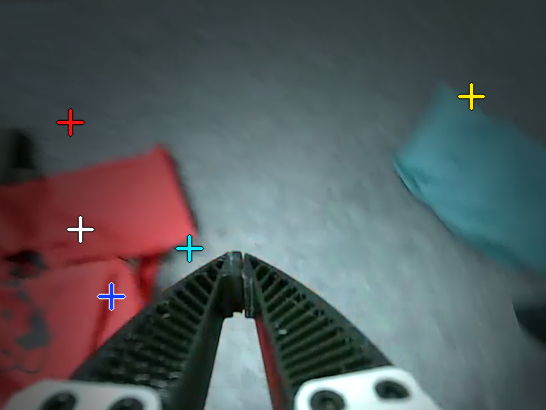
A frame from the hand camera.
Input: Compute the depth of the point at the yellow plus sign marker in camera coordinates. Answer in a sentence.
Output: The depth is 44.6 centimeters.
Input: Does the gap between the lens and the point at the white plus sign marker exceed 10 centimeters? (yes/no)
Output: yes
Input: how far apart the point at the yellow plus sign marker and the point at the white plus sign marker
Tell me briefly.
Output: Just about 41.2 centimeters.
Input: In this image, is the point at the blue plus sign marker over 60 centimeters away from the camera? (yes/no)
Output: no
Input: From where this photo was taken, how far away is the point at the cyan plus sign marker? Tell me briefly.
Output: Around 35.9 centimeters.
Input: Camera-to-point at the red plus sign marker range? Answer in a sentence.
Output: The depth is 38.7 centimeters.
